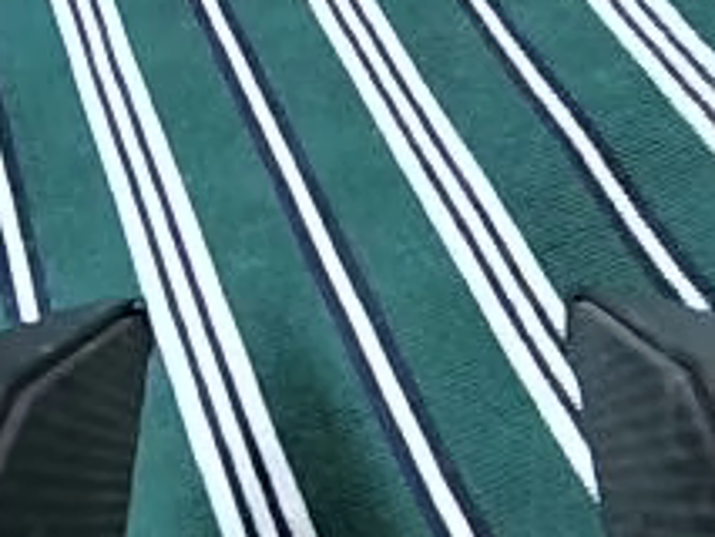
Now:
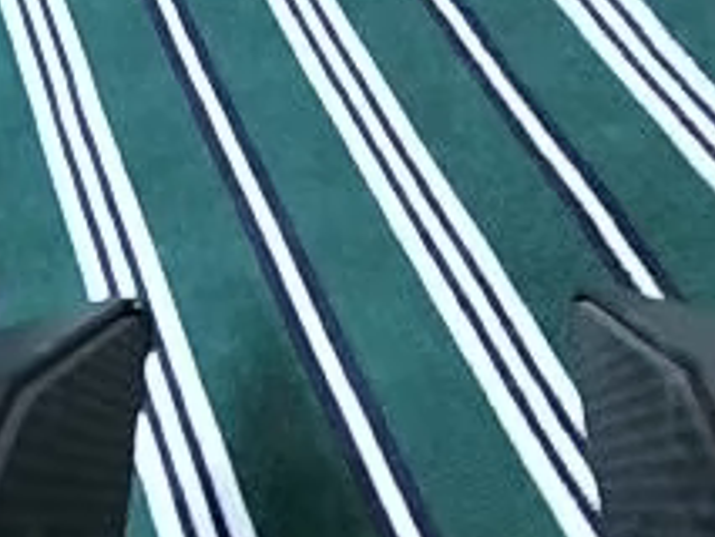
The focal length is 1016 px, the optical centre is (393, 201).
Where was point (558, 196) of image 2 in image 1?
[549, 132]
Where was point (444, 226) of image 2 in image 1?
[444, 158]
